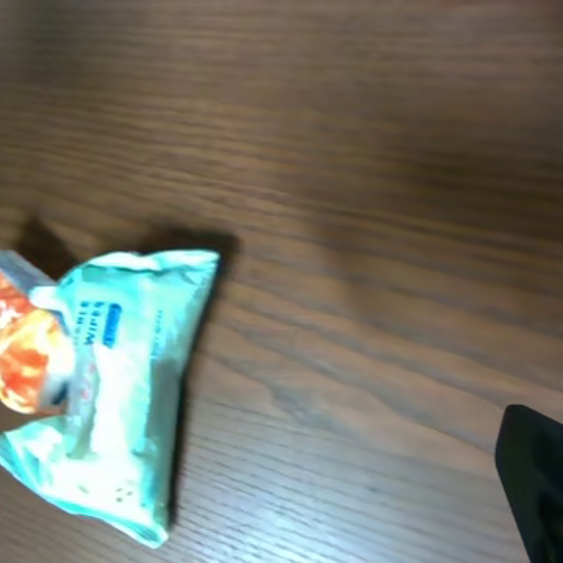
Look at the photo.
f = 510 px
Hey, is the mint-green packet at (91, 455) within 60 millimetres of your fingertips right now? no
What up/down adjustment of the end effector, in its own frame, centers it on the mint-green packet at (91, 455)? down 74 millimetres
